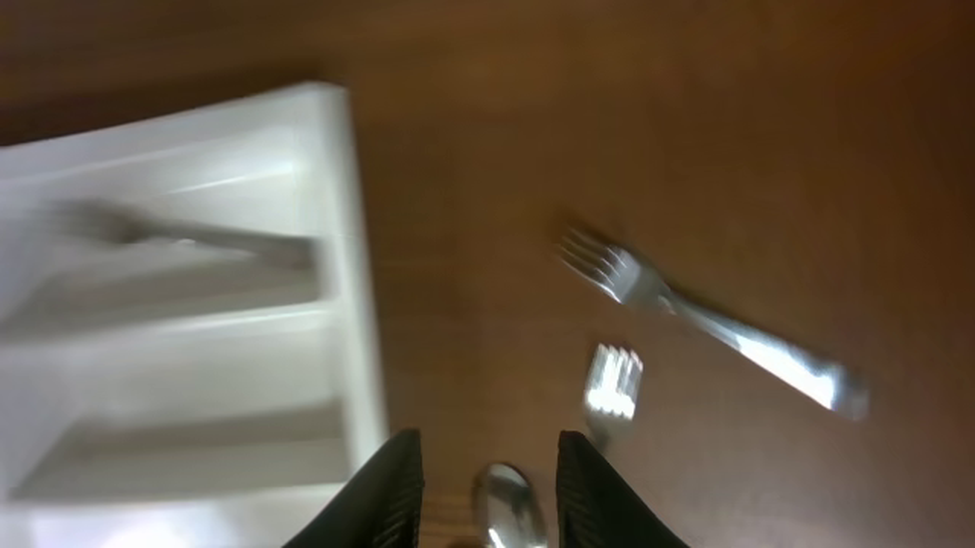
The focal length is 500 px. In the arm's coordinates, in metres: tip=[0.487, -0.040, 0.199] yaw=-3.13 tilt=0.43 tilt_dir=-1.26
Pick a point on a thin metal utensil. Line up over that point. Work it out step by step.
Thin metal utensil: at (614, 370)
Where the gripper would land: (530, 325)
Offset right in the image ≈ 0.050 m
Offset up in the image ≈ -0.026 m
Image right, in the arm's axes = (cos(yaw), sin(yaw)) = (cos(-3.13), sin(-3.13)) = (-1.000, -0.012)
Image up, in the arm's axes = (-sin(yaw), cos(yaw)) = (0.012, -1.000)
Move = offset right × image right + offset up × image up = 0.050 × (-1.000, -0.012) + (-0.026) × (0.012, -1.000) = (-0.050, 0.025) m
New position = tip + move = (0.487, -0.040) + (-0.050, 0.025) = (0.437, -0.015) m
Length of the move = √((-0.050)² + 0.025²) = 0.056 m
Lined up to begin with (within 0.02 m)? 0.056 ≥ 0.02, so no
